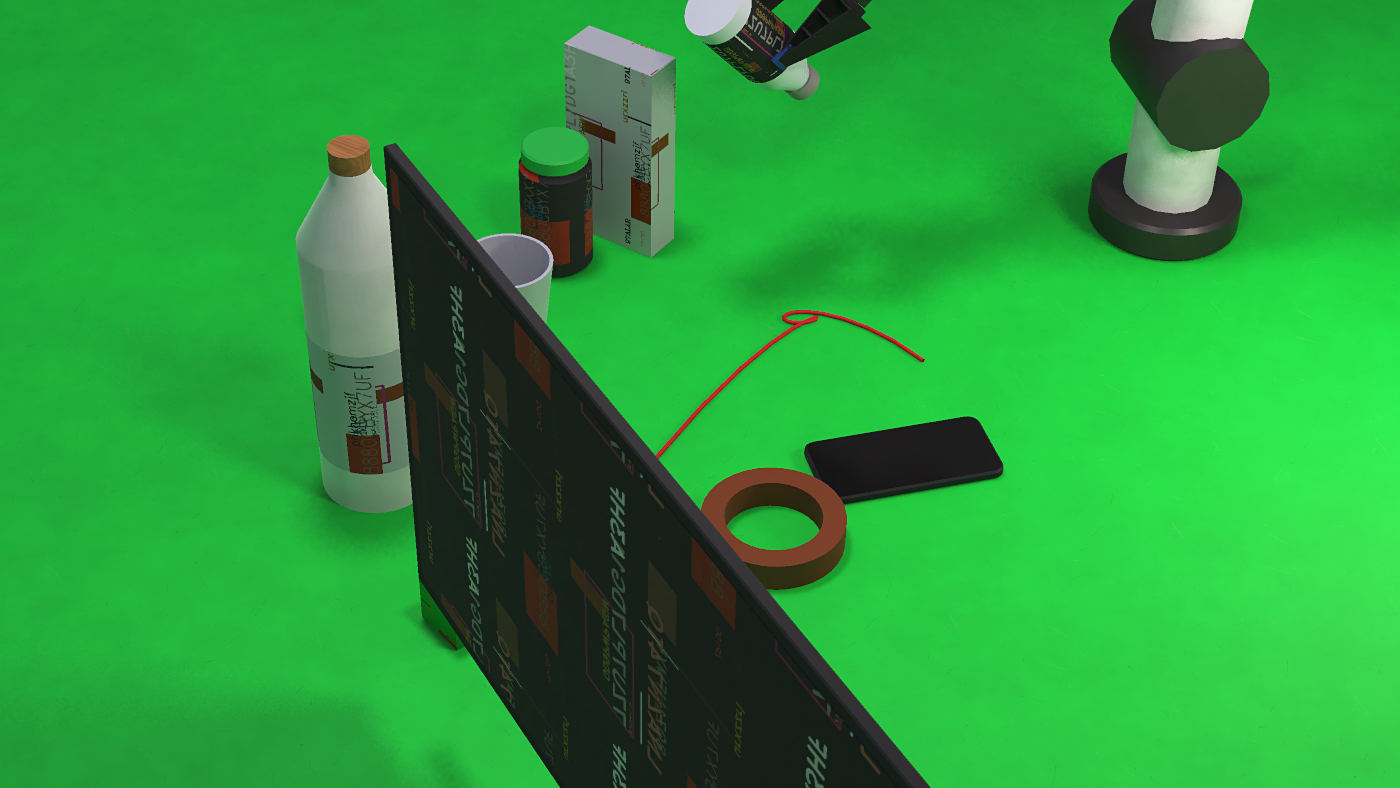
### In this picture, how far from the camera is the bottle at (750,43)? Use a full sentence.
The image puts the bottle at (750,43) at a depth of 1.90 meters.

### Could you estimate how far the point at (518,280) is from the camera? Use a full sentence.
The depth of the point at (518,280) is 1.98 meters.

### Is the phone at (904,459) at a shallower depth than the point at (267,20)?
Yes

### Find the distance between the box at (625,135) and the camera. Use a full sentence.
Seen from the camera, the box at (625,135) lies at a depth of 2.04 meters.

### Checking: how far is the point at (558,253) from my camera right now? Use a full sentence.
The distance from the camera to the point at (558,253) comes out to 2.06 meters.

